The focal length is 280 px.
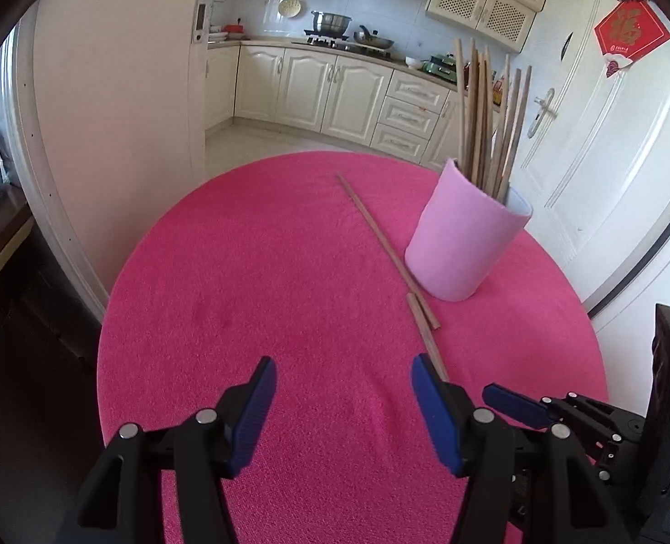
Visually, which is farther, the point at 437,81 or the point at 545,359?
the point at 437,81

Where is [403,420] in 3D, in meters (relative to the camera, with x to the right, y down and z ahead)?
(0.043, 0.094, 0.157)

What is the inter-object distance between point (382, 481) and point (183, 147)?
470mm

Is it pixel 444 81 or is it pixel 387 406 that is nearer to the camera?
pixel 387 406

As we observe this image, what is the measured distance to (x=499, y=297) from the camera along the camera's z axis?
0.25 meters

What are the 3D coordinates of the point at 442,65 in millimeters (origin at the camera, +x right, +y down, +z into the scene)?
(714, -1442, 1449)

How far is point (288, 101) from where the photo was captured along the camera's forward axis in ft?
6.01

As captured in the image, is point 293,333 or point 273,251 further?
point 273,251

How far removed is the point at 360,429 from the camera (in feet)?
0.49

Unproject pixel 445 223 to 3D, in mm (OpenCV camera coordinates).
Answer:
(88, -40, 212)

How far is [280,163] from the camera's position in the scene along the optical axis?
12.74 inches

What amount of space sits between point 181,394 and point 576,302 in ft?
1.51

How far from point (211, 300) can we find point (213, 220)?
8.8 cm

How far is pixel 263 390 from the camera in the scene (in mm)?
95

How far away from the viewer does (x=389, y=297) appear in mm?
224

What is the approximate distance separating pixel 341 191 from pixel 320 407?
234mm

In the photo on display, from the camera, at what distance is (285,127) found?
6.539 feet

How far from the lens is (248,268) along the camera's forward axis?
21.2 cm

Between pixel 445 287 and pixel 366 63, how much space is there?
6.263 ft

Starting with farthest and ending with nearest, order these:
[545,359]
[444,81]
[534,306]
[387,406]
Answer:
[444,81] > [534,306] > [545,359] > [387,406]

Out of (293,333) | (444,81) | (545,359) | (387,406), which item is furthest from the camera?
(444,81)

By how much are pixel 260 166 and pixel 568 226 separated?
682 mm

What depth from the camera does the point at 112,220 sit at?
25.7 centimetres
